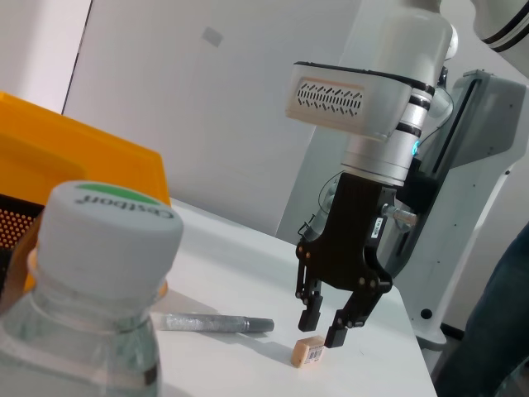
How wide does the eraser measure? (in mm) Number only.
=> 32
